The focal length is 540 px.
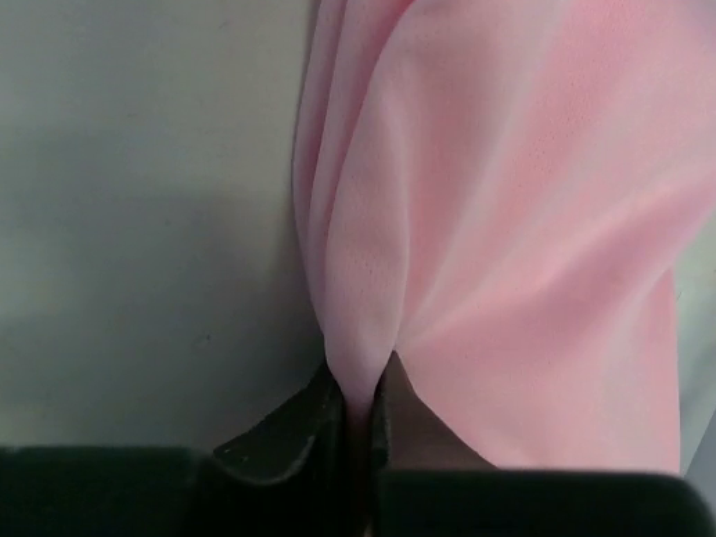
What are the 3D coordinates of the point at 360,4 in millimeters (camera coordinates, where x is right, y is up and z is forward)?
(1, 54, 114)

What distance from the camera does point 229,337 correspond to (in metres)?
0.124

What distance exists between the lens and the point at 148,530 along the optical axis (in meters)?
0.031

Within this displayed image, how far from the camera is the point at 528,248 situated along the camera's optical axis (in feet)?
0.568

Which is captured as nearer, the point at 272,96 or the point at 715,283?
the point at 272,96

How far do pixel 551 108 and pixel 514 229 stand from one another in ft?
0.120

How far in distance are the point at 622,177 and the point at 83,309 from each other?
177 mm

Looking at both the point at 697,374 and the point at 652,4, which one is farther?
the point at 697,374

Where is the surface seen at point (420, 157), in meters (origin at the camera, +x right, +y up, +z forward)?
(0.015, 0.026, 0.130)

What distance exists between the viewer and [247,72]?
0.349 feet

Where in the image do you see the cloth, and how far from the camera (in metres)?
(502,223), 0.159 metres

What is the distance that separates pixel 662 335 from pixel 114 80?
0.258 meters

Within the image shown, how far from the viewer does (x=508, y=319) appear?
17.9 cm

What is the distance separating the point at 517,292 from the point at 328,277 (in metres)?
0.082

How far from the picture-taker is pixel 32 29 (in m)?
0.084

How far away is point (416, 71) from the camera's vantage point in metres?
0.122

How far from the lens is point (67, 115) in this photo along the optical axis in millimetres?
90

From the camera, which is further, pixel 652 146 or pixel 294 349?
pixel 652 146
